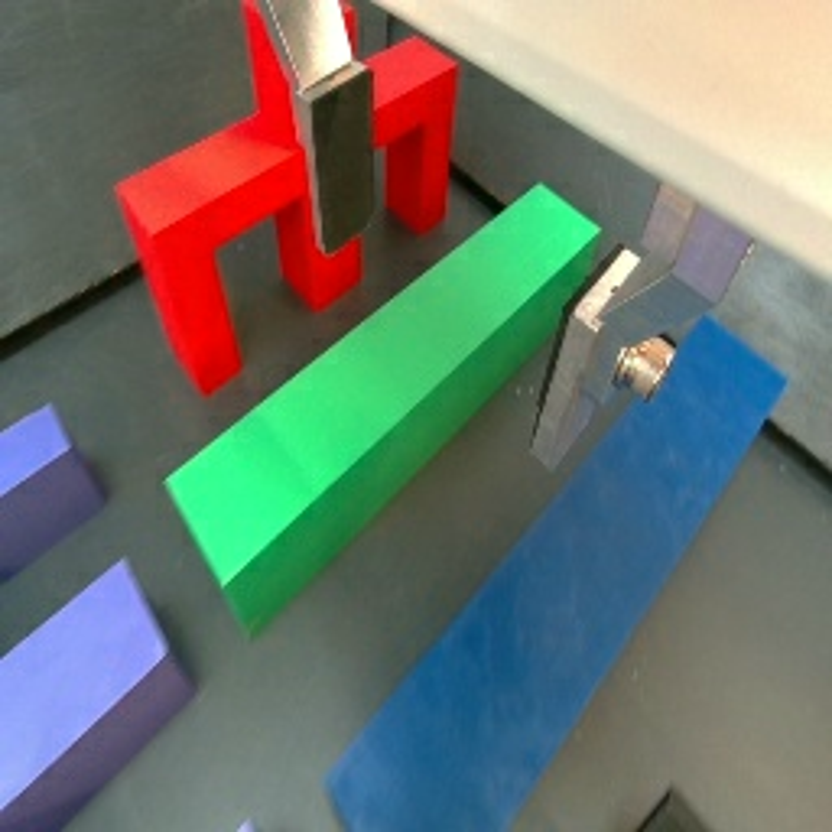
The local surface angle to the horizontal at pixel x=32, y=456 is 1 degree.
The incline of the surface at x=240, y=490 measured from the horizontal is 1 degree.
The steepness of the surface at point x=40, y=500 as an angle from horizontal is 90 degrees.
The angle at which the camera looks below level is 52 degrees.
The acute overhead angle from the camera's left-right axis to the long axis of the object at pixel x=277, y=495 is 43 degrees.
